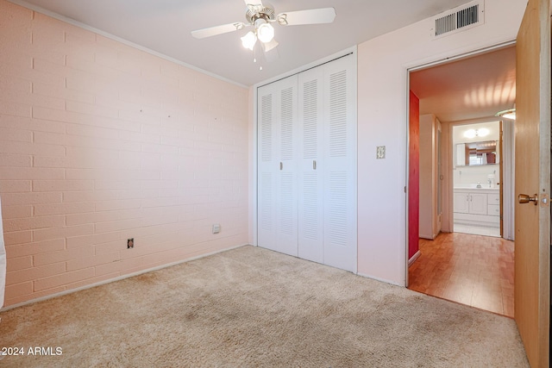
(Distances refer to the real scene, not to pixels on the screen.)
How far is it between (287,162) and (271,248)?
1.31m

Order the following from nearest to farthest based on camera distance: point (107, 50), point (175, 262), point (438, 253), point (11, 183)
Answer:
point (11, 183)
point (107, 50)
point (175, 262)
point (438, 253)

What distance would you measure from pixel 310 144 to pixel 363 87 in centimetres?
90

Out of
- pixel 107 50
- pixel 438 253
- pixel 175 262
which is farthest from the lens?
pixel 438 253

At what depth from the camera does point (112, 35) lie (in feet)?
8.23

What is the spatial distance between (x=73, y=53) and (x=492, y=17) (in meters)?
3.60

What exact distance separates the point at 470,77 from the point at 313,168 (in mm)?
2218

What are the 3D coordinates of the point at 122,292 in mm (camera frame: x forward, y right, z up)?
(2281, -1433, -1011)

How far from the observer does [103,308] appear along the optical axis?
200cm

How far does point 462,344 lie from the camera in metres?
1.57

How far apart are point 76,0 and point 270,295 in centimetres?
299

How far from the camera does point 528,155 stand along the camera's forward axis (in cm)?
142

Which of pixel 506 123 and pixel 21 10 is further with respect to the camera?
pixel 506 123

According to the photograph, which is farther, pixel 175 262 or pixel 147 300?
pixel 175 262

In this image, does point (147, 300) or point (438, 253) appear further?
point (438, 253)

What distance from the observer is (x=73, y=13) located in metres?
2.17

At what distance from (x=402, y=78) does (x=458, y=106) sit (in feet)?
8.27

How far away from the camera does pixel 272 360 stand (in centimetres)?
142

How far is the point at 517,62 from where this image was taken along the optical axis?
171cm

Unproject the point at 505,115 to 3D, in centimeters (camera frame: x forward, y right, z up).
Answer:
(369, 346, 102)

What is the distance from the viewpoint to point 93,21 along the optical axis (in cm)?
228

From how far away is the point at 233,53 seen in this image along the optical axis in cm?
286

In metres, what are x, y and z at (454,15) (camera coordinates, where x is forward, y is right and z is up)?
(2.08, 1.51, 1.43)
